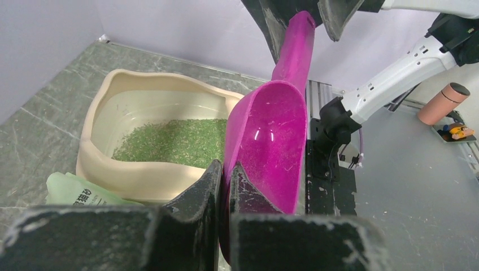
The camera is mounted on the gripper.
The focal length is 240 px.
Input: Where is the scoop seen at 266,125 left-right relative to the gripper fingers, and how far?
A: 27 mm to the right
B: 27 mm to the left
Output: A: 27 mm to the right
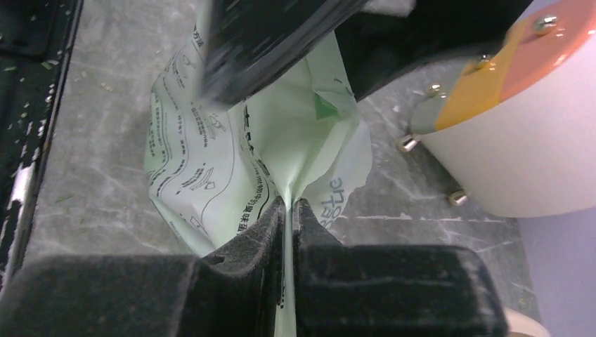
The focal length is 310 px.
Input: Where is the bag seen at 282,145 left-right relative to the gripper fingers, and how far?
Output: 5 mm to the left.
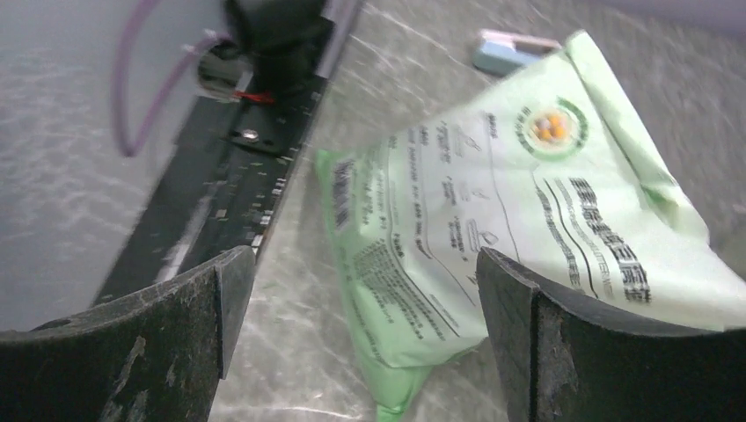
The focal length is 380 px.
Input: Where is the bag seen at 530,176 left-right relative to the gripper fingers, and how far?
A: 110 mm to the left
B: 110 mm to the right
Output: B: 110 mm to the right
